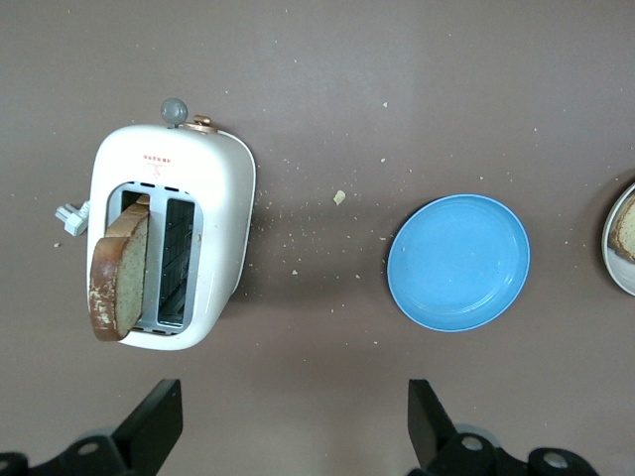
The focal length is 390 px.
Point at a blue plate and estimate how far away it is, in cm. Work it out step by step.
Location: (458, 261)
Edge pixels: (406, 315), (510, 211)
Size in pixels = √((510 − 406)² + (315 − 211)²) = 147 px
Physical size ≈ 19.9 cm
Depth = focal length × physical size ÷ size in pixels = 390 × 19.9 ÷ 147 = 52.8 cm
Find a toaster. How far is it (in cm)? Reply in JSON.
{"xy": [213, 248], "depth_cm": 36.4}
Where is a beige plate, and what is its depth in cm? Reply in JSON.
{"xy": [610, 244], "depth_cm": 53.6}
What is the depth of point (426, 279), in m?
0.548
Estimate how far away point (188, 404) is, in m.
0.594
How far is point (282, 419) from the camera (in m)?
0.607
